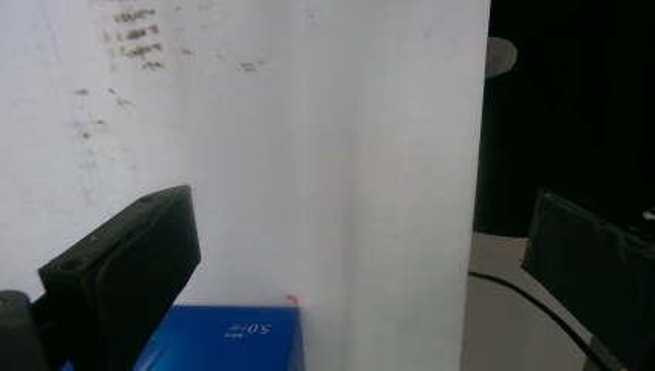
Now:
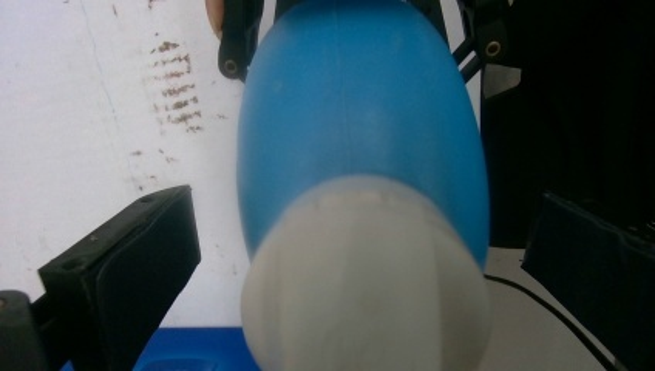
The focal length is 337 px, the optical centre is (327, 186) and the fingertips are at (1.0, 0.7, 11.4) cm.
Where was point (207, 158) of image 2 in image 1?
[168, 102]
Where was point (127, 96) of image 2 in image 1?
[70, 19]
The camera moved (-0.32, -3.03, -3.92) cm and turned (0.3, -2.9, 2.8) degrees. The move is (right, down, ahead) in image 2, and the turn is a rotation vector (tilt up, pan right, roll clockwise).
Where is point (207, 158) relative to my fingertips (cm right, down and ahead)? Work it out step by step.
Same point in image 1: (168, 102)
Lens distortion: small
With the camera's turn undone = (168, 102) rotated by (-0.3, 2.9, -2.8) degrees = (185, 113)
Parallax in y = 113 - 158 = -45 px
Pixels from centre = 113 - 186 = -73 px
Depth = (focal length * move down - pixels from centre * move ahead) / parallax = (337 * (-3.03) - (-73) * (-3.92)) / (-45) = (-1021.11 - 286.16) / (-45) = -1307.27 / (-45) = 29.1 cm
Right of the camera = (x - centre x) * depth / focal length = (207 - 327) * 29.1 / 337 = -10.4 cm
Down from the camera = (y - centre y) * depth / focal length = (158 - 186) * 29.1 / 337 = -2.4 cm
Offset = (right, down, depth) - fingertips = (-10.4, -2.4, 29.1) - (1.0, 0.7, 11.4) = (-11.4, -3.1, 17.7) cm
Is that point where the fingertips would close? no
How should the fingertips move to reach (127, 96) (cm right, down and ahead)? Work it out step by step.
Same point in image 1: (70, 19)
Lens distortion: small
With the camera's turn undone = (70, 19) rotated by (-0.3, 2.9, -2.8) degrees = (89, 39)
Parallax in y = 39 - 96 = -57 px
Pixels from centre = 39 - 186 = -147 px
Depth = (focal length * move down - pixels from centre * move ahead) / parallax = (337 * (-3.03) - (-147) * (-3.92)) / (-57) = (-1021.11 - 576.24) / (-57) = -1597.35 / (-57) = 28.0 cm
Right of the camera ~ -16.8 cm
Down from the camera ~ -7.5 cm
Offset = (right, down, depth) - fingertips = (-16.8, -7.5, 28.0) - (1.0, 0.7, 11.4) = (-17.8, -8.2, 16.6) cm
Is that point where the fingertips would close? no
